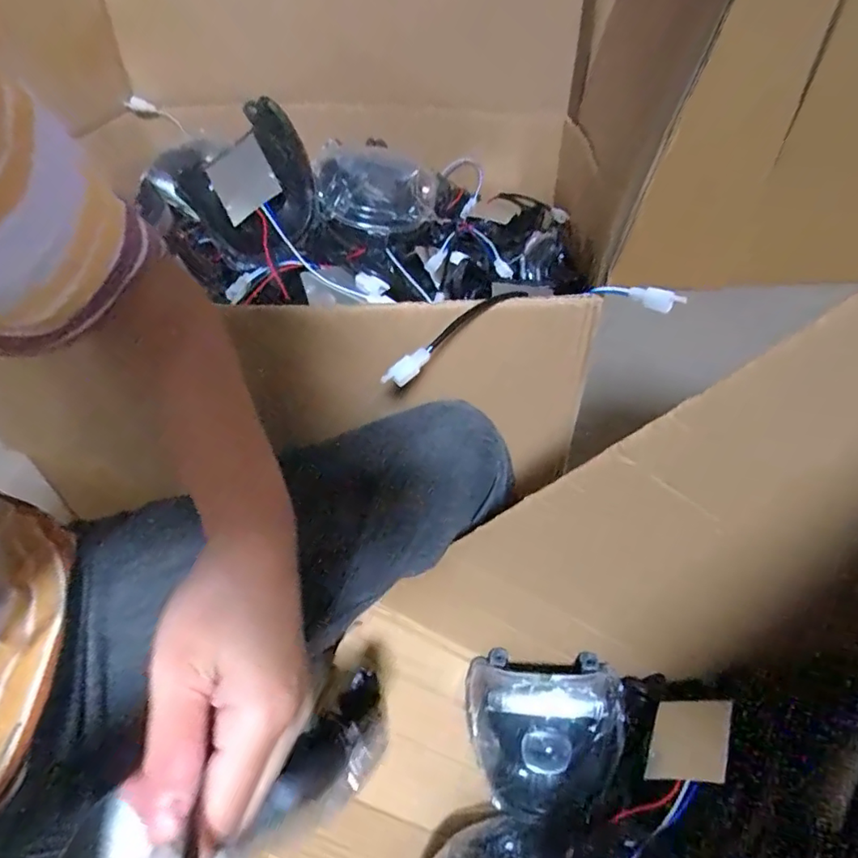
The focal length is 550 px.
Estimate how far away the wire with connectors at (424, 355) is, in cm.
37.5
